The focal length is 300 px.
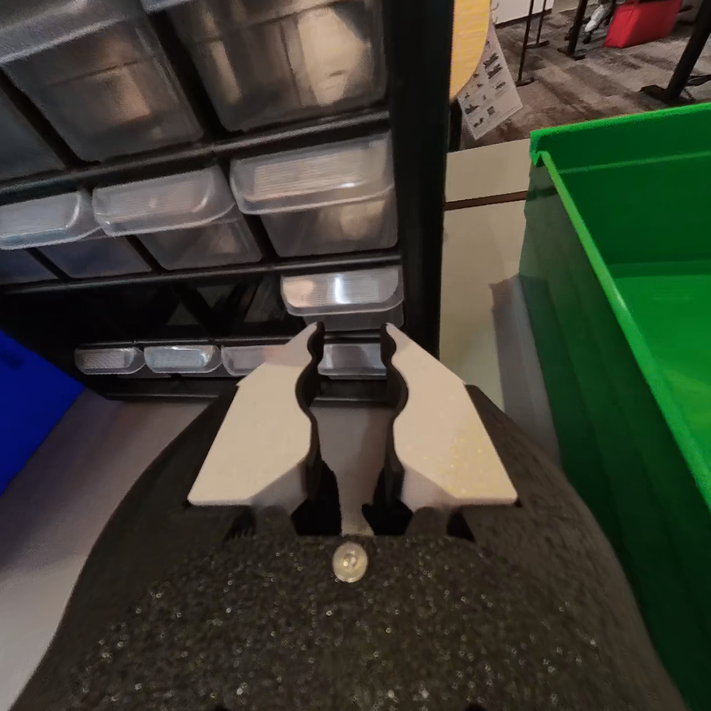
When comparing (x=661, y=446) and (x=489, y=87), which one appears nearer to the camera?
(x=661, y=446)

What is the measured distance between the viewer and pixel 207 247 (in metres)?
0.130

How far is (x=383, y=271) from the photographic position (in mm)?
125

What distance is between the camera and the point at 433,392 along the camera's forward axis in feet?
0.297

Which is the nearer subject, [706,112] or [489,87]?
[706,112]

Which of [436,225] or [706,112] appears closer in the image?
[436,225]

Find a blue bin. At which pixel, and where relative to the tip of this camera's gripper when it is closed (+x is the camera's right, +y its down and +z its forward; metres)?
[27, 407], offset (-0.253, 0.056, 0.078)

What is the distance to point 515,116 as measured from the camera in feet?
7.247

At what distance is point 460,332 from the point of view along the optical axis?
234 millimetres

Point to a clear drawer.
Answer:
[340,292]

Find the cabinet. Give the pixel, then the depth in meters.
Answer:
(337, 226), 0.114 meters

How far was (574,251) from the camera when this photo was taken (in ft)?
0.429

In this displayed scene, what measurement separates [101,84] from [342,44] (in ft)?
0.240

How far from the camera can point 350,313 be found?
148 millimetres

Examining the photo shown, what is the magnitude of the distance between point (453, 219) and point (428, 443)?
0.331 metres

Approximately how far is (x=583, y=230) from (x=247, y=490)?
0.158 meters

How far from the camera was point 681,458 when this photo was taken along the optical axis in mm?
70

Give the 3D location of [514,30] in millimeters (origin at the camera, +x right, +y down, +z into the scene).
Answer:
(2024, -4130, 3795)

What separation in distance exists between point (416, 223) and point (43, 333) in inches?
9.65

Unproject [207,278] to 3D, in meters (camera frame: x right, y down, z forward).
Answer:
(-0.071, -0.037, 0.143)
